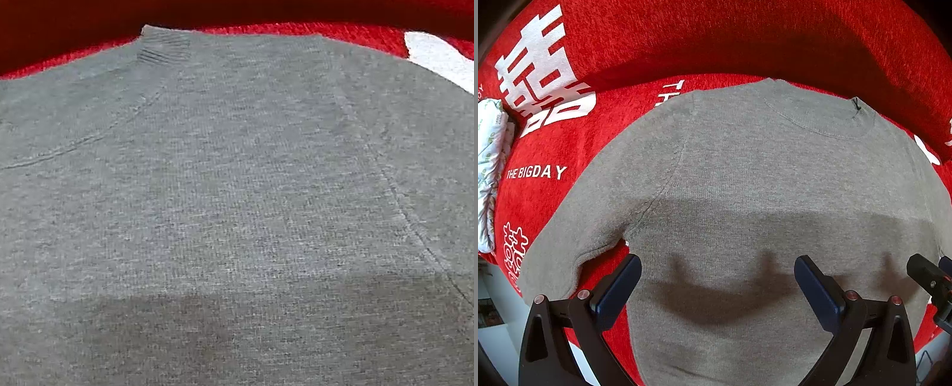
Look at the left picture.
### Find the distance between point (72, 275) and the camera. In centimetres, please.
17.0

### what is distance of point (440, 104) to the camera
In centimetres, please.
19.3

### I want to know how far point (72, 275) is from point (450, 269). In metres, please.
0.173

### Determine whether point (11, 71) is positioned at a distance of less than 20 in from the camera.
Yes.

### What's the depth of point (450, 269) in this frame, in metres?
0.153

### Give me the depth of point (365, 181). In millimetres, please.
176

